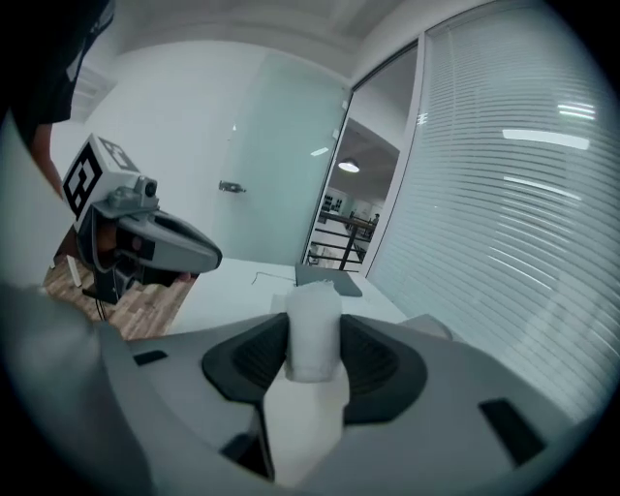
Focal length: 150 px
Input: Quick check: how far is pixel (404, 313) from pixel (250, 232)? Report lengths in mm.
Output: It's about 1247 mm.
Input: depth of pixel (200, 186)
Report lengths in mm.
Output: Close to 1001 mm.
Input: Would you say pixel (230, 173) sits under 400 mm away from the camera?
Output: no
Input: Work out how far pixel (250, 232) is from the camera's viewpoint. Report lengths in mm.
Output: It's 1242 mm away.
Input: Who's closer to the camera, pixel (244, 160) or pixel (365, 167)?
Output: That's pixel (244, 160).
